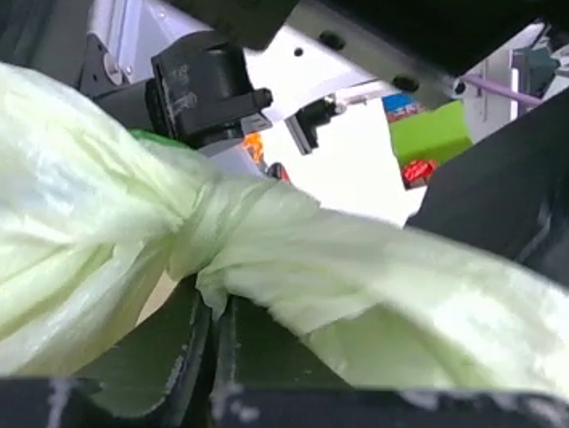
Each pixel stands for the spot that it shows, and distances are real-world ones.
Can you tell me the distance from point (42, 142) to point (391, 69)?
0.276 ft

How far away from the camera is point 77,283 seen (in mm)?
101

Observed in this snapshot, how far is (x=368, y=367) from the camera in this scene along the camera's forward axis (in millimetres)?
102

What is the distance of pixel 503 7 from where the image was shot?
0.119 meters

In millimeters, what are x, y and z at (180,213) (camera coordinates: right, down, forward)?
(-19, 0, 115)

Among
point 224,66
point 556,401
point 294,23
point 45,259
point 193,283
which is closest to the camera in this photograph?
point 556,401

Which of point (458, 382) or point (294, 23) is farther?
point (294, 23)

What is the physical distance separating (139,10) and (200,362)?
665mm

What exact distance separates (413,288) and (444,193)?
34mm

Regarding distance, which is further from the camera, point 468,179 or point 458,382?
point 468,179

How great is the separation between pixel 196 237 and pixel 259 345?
31 mm

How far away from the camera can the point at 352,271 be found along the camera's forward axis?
0.103 metres

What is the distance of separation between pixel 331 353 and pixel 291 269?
0.015 m

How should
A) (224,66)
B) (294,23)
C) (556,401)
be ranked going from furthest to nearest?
(224,66) > (294,23) > (556,401)

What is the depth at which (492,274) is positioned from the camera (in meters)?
0.102

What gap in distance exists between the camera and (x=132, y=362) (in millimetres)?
83

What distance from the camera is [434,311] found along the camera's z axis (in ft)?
0.324

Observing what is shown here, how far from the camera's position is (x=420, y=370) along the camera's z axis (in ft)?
0.335

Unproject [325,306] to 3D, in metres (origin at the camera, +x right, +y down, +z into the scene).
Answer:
(0.006, 0.014, 0.101)

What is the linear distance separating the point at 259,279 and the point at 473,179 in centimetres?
4.5

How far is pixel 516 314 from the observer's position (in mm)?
101

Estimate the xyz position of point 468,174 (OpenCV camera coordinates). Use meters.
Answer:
(0.035, -0.008, 0.123)
